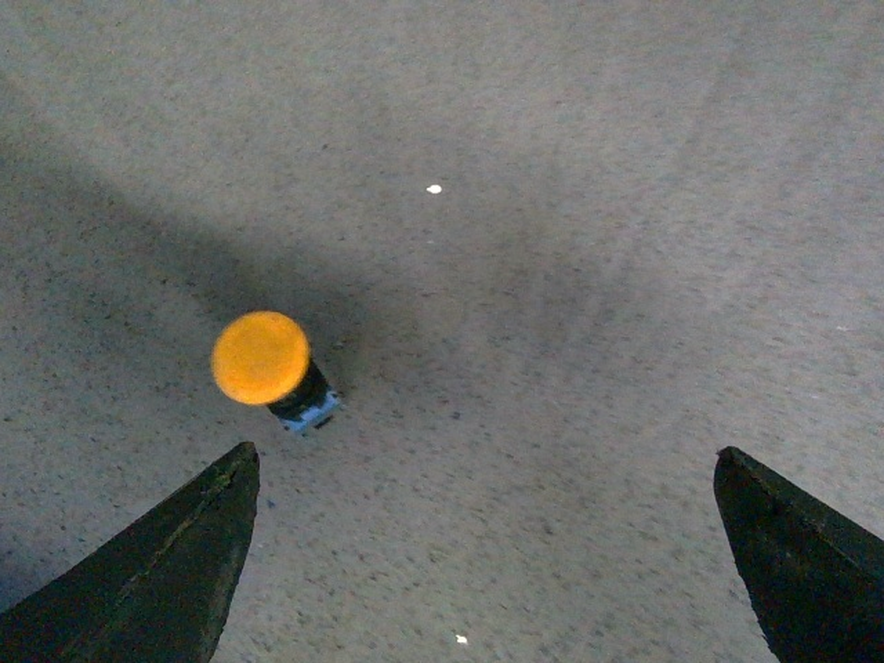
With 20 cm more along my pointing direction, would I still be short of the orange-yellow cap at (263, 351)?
no
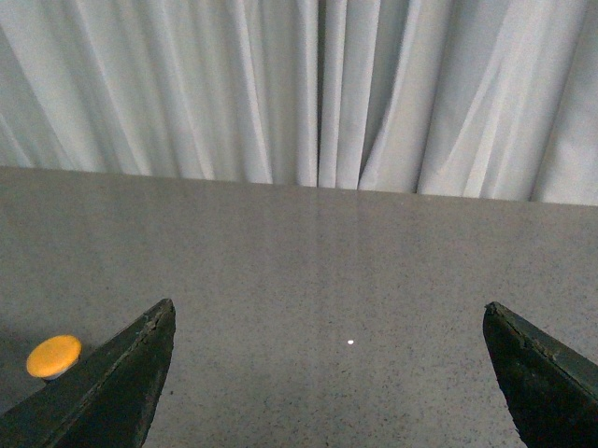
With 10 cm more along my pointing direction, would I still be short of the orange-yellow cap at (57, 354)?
yes
